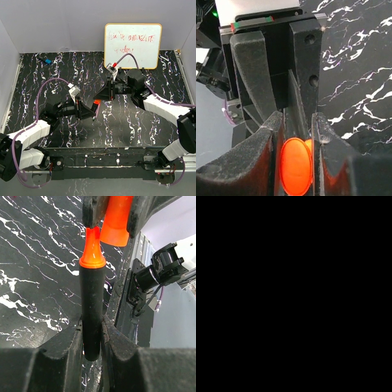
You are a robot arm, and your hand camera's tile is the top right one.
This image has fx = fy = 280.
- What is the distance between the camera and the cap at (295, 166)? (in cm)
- The cap at (295, 166) sits about 12.4 cm away.
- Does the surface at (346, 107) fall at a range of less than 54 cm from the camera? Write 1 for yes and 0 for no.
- 1
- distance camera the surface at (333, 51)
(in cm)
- Depth: 49.1 cm.
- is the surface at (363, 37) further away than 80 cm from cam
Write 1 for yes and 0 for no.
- 0
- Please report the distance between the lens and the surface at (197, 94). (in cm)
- 75.6 cm.
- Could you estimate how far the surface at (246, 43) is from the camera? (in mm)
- 180 mm.
